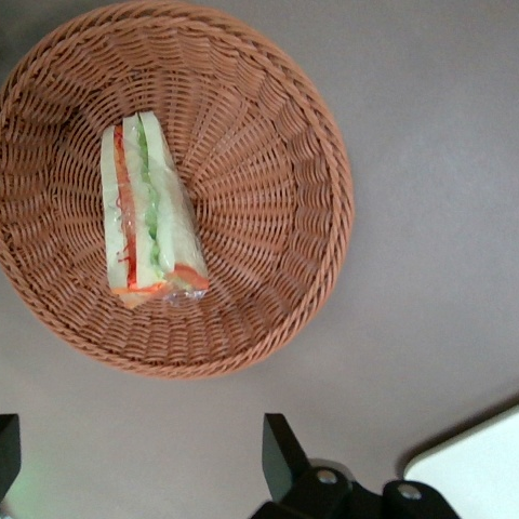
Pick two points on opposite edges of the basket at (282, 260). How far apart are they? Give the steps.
Actual span ≈ 28.9 cm
Edges: (58, 28), (272, 351)
Span in the image = √((272 - 58)² + (351 - 28)²) = 387 px
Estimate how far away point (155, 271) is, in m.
0.258
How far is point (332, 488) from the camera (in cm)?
10.2
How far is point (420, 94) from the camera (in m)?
0.312
